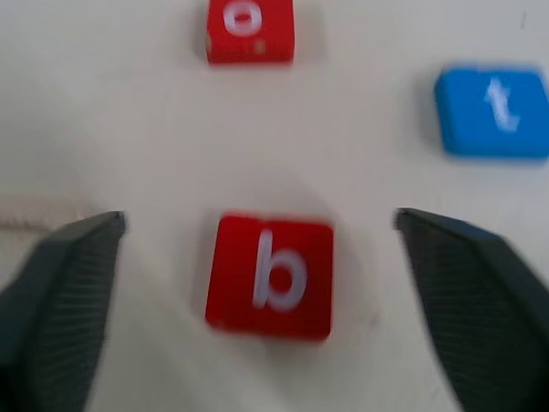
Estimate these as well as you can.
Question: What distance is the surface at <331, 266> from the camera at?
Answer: 11.5 cm

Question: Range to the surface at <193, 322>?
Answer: 11.6 cm

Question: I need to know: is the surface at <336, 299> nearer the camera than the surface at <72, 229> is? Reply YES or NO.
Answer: NO

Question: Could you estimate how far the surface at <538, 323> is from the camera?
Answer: 6.5 cm

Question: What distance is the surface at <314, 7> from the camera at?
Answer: 16.3 cm

